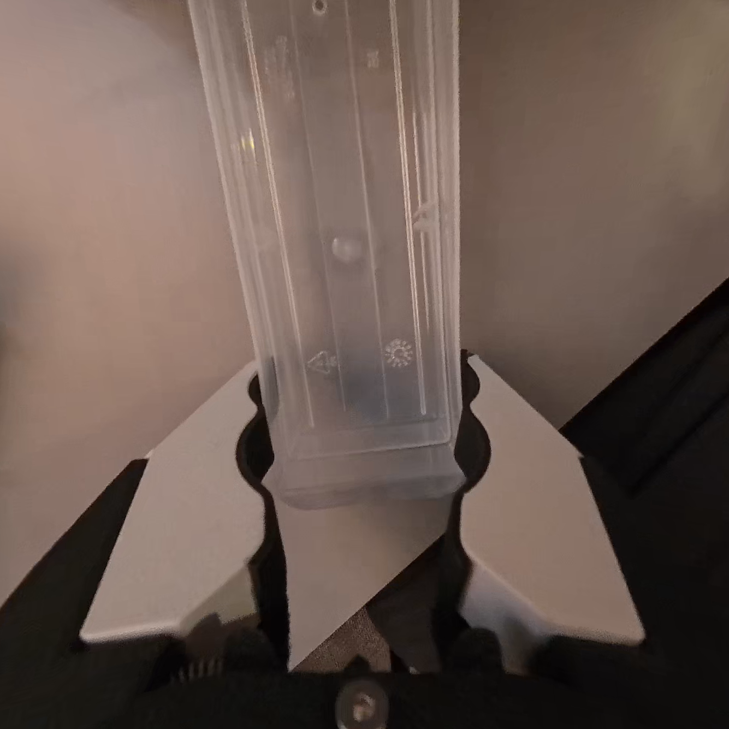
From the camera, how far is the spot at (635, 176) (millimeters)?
~163 mm

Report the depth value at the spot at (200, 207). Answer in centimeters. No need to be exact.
~16 cm

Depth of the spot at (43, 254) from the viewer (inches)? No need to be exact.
~6 in

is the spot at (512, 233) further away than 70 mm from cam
yes

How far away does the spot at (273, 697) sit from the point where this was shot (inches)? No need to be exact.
~2 in

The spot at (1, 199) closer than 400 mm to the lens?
yes

